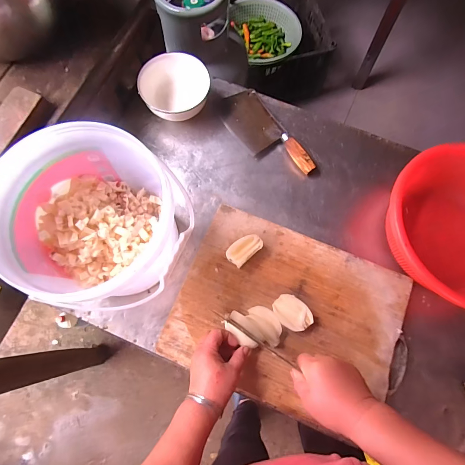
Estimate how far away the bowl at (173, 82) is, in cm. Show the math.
Endpoints: (136, 85), (210, 85)
Real size ≈ 16.2 cm
Size in pixels = 210 − 136 = 74 px
Focal length ≈ 300 px
Depth = focal length × real size / size in pixels = 300 × 16.2 / 74 = 65.7 cm
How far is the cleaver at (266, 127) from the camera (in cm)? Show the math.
Endpoints: (236, 93), (306, 175)
Real size ≈ 23.7 cm
Size in pixels = √((306 − 236)² + (175 − 93)²) = 108 px
Depth = focal length × real size / size in pixels = 300 × 23.7 / 108 = 65.8 cm
